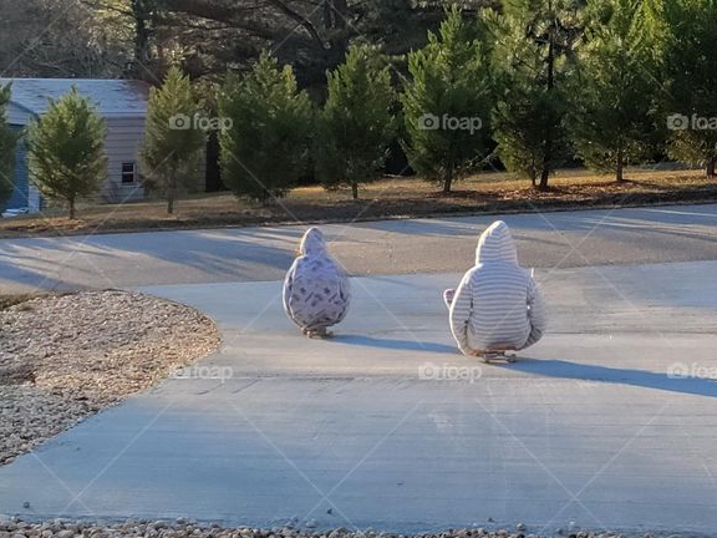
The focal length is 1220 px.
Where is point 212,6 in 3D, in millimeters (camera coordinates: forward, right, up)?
(32920, -3898, 7000)

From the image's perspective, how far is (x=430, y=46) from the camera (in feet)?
72.5

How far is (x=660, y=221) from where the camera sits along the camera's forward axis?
1726 cm

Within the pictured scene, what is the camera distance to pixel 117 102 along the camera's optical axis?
31.6 m

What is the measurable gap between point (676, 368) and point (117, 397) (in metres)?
3.91

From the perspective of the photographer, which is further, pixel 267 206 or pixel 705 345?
pixel 267 206

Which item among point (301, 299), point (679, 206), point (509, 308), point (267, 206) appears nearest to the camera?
point (509, 308)

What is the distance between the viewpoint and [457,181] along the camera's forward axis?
2284 centimetres

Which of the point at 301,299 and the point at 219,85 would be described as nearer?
the point at 301,299

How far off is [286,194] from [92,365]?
1268 centimetres

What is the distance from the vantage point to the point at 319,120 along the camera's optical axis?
71.6ft

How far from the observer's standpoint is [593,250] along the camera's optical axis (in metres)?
15.3

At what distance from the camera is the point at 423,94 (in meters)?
21.1

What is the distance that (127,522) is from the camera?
566 centimetres

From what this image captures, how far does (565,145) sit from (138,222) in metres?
7.57

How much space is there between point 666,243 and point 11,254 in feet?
32.1

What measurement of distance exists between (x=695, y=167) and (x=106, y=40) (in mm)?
23068

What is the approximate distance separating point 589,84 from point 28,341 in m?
11.9

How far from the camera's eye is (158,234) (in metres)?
19.9

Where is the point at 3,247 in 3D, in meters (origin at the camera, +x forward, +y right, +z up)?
(19.84, -5.66, 0.35)

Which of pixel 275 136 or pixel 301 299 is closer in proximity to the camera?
pixel 301 299

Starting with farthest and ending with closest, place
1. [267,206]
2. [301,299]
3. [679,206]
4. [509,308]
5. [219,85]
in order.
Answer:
[219,85] → [267,206] → [679,206] → [301,299] → [509,308]

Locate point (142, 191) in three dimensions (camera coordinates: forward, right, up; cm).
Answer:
(3045, -531, 192)
